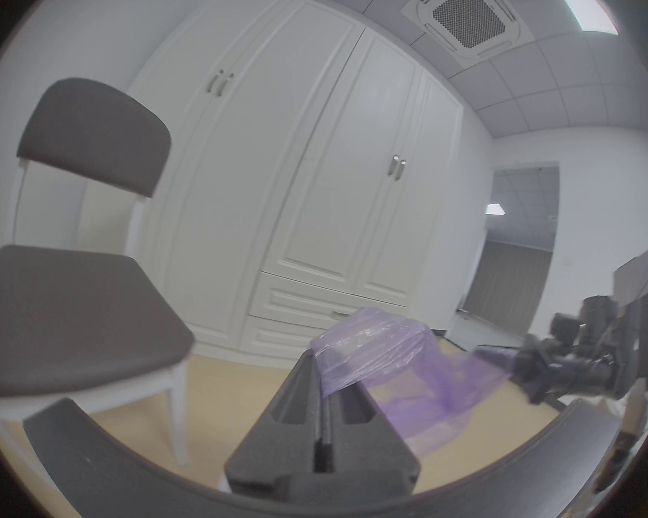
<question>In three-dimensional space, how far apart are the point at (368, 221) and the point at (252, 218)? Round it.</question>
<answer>47 cm.</answer>
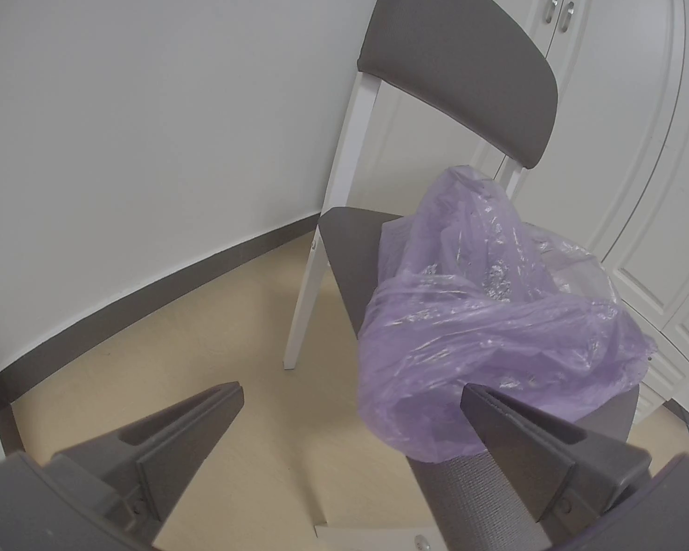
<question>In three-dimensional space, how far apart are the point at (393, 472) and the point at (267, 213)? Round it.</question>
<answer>84 cm.</answer>
